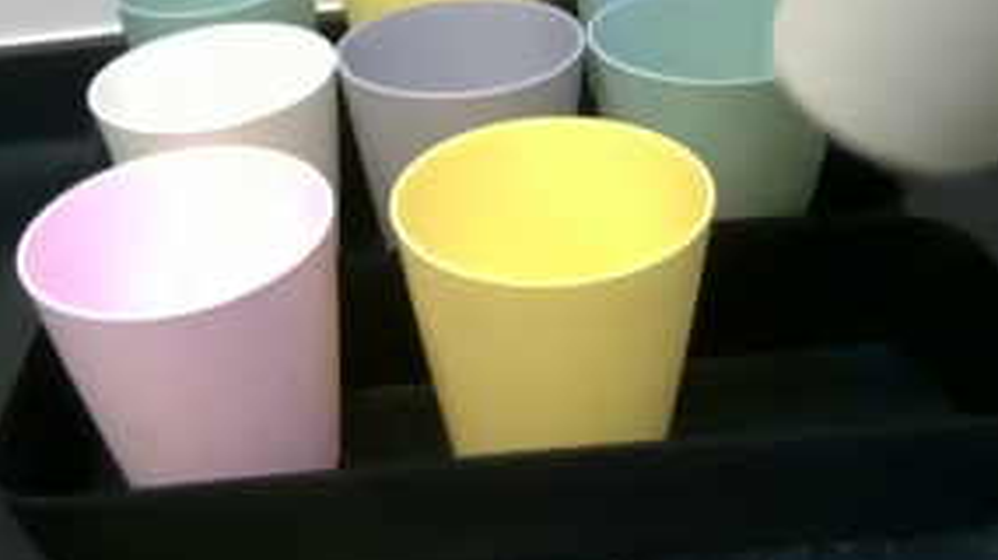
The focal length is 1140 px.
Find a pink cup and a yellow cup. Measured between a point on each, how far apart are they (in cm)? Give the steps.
Pink cup: at (176, 257), depth ~ 35.7 cm
Yellow cup: at (551, 208), depth ~ 36.6 cm
Offset in the image plane ~ 12.0 cm
Depth offset = 36.6 - 35.7 = 0.9 cm
Total distance = sqrt(offset in the image plane**2 + depth offset**2) = sqrt(12.0**2 + 0.9**2) = 12.0 cm
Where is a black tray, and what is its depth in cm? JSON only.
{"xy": [877, 383], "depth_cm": 38.2}
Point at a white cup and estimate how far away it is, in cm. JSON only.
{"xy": [222, 85], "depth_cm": 43.2}
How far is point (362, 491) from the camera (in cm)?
30.8
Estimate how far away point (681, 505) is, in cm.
31.5
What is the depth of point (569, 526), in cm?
31.8
